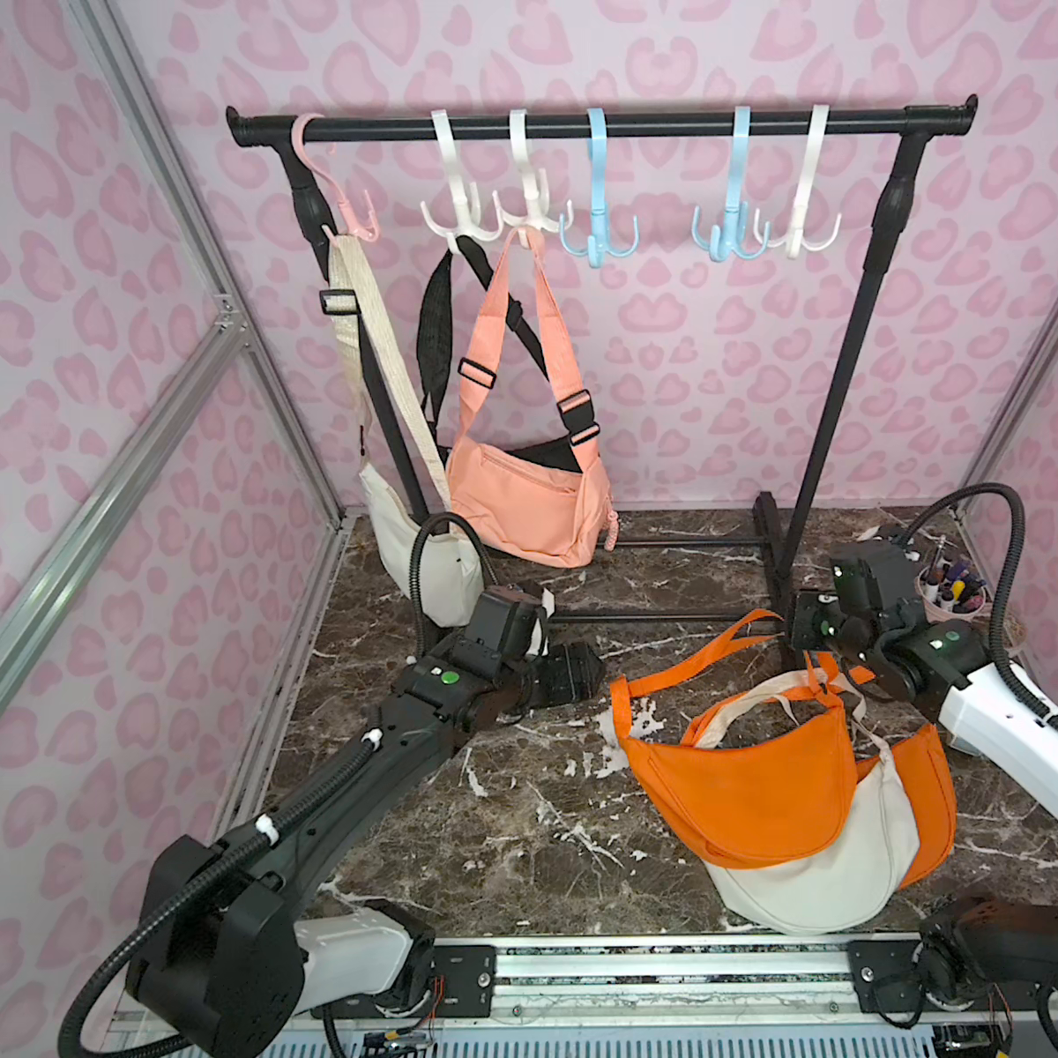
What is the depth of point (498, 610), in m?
0.62
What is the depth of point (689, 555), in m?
1.16
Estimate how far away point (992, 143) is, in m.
0.82
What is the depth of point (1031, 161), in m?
0.83
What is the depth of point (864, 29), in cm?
73.7
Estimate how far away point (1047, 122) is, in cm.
78.9
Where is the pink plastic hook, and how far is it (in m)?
(370, 233), 0.658 m
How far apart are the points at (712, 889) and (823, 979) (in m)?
0.15
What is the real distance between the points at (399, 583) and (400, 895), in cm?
44.3
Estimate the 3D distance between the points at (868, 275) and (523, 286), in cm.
49.6
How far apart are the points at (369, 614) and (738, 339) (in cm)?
73.7
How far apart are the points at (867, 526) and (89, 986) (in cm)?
116.6
